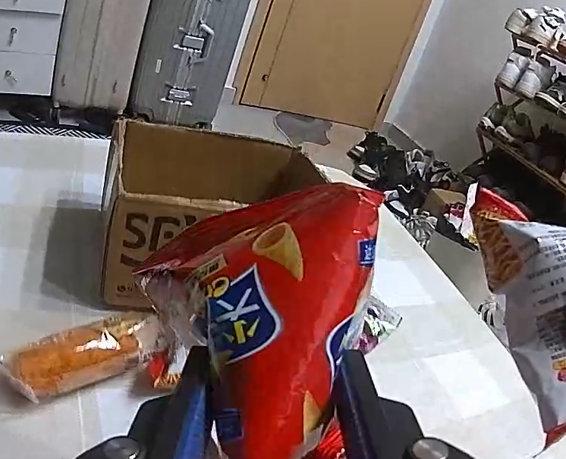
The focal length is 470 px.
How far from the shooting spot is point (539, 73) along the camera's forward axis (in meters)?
1.944

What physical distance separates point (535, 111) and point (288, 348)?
2563 millimetres

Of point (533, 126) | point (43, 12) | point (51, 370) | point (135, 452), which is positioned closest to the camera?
point (135, 452)

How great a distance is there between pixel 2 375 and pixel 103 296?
126 millimetres

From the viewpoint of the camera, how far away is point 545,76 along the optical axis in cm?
194.9

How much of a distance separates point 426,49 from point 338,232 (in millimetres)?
3680

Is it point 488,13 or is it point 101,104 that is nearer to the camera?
point 101,104

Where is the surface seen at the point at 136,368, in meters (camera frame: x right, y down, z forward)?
(-0.116, 0.110, 0.344)

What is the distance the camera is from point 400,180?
2.525 metres

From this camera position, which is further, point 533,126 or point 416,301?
point 533,126

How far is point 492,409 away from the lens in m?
0.435

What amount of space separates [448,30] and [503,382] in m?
3.258

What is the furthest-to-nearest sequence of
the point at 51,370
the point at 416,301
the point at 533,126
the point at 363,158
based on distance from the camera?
the point at 363,158, the point at 533,126, the point at 416,301, the point at 51,370

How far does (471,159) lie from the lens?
2885mm

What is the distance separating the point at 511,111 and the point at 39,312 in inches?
97.11

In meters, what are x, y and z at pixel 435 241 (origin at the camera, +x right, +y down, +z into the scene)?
(0.508, 0.037, 1.490)

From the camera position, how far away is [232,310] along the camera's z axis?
0.352ft

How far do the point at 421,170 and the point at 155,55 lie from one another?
5.316 ft

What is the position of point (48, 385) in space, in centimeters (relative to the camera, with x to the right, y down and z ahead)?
(-16.9, 11.2, 29.2)

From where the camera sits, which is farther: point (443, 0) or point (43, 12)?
point (443, 0)

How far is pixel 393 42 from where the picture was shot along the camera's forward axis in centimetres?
320.3

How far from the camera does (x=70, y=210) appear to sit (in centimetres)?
49.3

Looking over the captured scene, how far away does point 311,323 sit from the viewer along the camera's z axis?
10.4 cm
